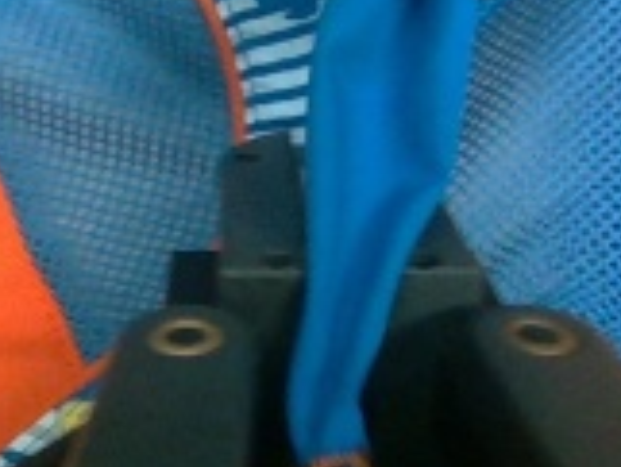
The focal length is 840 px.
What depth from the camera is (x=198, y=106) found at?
0.407 ft

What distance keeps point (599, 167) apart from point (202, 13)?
60 mm

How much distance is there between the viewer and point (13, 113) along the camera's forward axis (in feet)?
0.418

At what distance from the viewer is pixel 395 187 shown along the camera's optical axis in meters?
0.089

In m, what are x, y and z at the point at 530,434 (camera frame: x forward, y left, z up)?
(0.064, -0.016, -0.015)

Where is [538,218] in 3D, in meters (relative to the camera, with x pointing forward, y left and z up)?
(0.118, -0.031, 0.002)

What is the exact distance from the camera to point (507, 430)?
6.7cm

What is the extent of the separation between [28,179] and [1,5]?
29mm

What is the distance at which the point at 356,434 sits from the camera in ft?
0.269

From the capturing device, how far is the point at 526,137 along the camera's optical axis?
12.1 cm

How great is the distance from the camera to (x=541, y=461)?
2.45 inches

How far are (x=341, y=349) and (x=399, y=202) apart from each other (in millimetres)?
17

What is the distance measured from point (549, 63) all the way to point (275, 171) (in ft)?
0.154

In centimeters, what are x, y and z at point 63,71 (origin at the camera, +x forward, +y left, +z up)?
(12.6, 3.9, 2.5)

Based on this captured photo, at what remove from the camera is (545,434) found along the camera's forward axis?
64mm

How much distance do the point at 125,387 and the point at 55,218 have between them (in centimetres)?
6.4

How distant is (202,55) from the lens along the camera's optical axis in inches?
4.84
